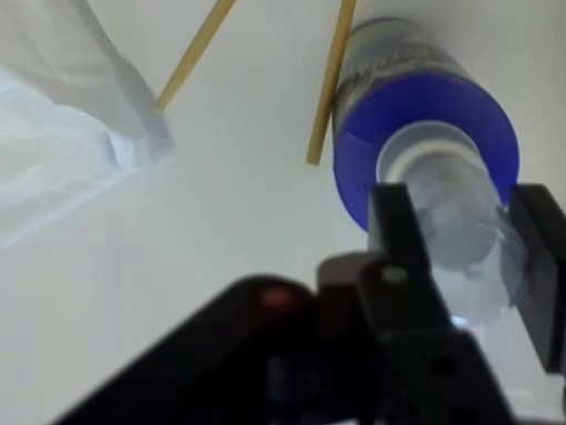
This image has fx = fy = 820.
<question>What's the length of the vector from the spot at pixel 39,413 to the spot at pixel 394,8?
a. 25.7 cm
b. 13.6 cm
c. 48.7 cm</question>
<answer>a.</answer>
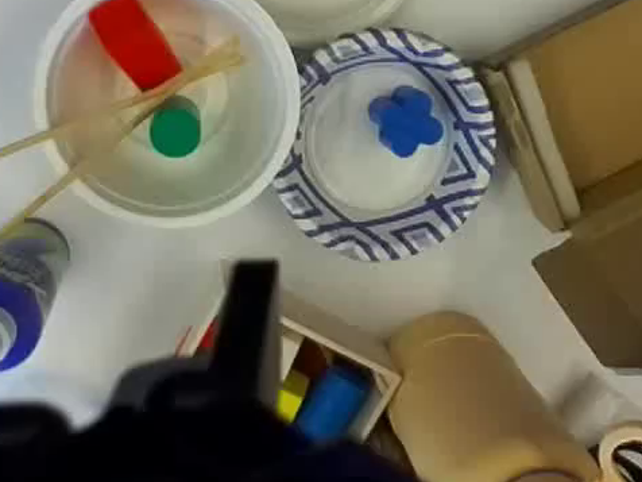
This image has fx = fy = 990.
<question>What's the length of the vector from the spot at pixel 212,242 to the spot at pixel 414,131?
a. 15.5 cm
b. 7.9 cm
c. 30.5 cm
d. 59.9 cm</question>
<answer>a.</answer>
